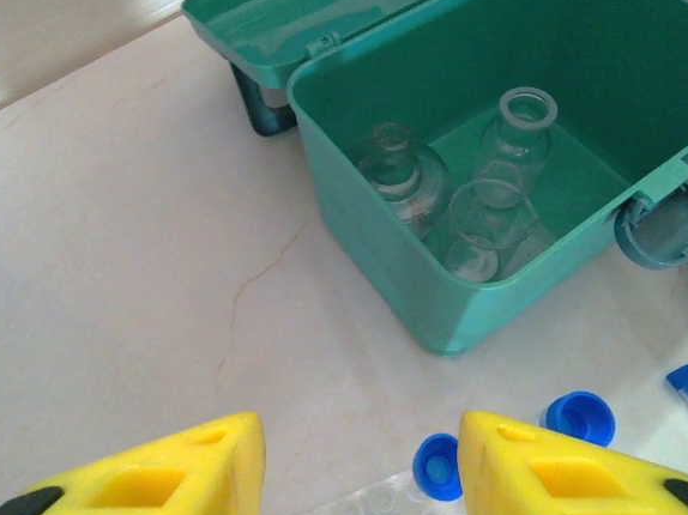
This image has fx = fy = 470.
In camera coordinates, pixel (197, 404) has a depth of 11.5 inches.
The actual distance between pixel (197, 404) and the open green box at (364, 203) is close to 6.7 inches.
Relative to the open green box at (364, 203), pixel (366, 150) is further back by 2.7 inches.
The distance of pixel (641, 65) from pixel (182, 343) is about 13.5 inches.
As the crow flies, pixel (366, 150) to pixel (610, 0) is 7.0 inches.
